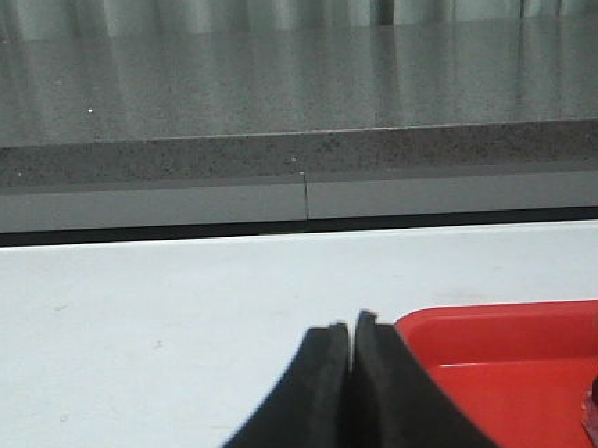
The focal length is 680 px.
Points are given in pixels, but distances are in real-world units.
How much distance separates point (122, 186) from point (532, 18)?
0.78 meters

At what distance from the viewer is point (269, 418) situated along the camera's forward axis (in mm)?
82

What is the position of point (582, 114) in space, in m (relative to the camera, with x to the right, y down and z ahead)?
(0.248, -0.096, 0.586)

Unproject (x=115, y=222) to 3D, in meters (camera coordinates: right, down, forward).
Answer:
(-0.167, -0.001, 0.644)

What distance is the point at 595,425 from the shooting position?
13.87 inches

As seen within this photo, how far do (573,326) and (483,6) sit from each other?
2.624 feet

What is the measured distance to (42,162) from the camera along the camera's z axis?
618 mm

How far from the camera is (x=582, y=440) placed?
36.4 centimetres

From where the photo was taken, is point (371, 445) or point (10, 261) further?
point (10, 261)

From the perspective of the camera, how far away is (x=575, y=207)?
0.61m

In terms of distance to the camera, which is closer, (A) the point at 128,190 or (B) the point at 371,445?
(B) the point at 371,445

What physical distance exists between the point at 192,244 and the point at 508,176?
0.29 metres

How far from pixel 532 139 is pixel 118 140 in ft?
1.18

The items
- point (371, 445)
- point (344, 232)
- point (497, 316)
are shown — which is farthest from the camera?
point (344, 232)

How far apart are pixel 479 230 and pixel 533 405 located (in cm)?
24.1

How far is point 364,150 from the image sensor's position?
59.9 centimetres

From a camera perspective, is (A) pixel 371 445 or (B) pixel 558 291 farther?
(B) pixel 558 291

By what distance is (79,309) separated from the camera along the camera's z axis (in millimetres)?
536

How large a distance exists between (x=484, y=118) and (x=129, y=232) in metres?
0.34

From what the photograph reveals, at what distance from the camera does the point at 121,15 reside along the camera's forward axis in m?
1.14

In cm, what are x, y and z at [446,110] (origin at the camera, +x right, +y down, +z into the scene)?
(13.7, -10.6, 62.9)

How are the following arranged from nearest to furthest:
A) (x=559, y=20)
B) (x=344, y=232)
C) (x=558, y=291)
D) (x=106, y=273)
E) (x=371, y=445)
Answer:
(x=371, y=445) < (x=558, y=291) < (x=106, y=273) < (x=344, y=232) < (x=559, y=20)

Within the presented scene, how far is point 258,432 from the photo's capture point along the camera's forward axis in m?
0.08
